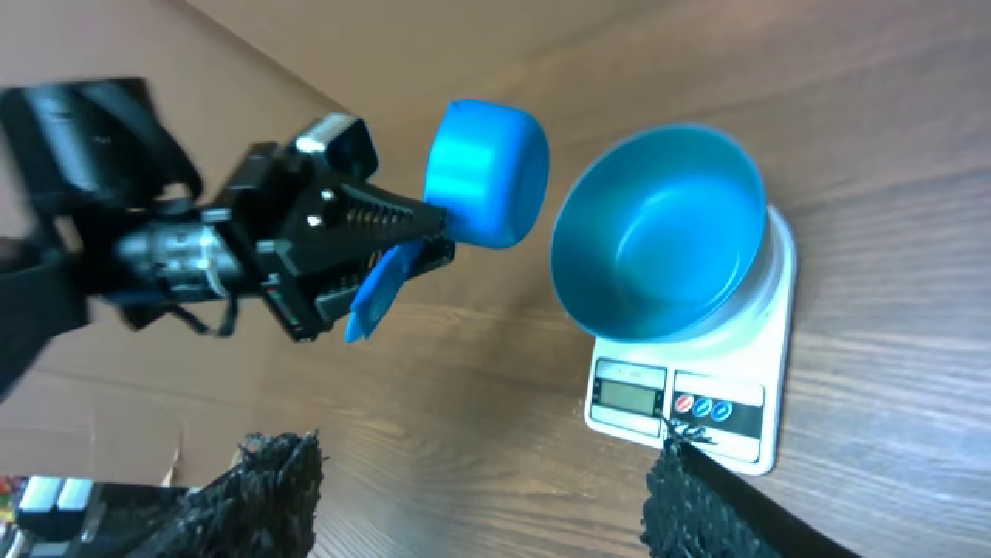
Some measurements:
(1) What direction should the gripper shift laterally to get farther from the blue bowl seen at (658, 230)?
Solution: left
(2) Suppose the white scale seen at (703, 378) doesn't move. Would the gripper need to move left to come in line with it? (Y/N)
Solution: N
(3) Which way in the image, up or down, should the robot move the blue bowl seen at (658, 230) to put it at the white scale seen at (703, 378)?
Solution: down
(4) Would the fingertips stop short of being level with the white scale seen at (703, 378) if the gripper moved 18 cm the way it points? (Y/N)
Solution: Y
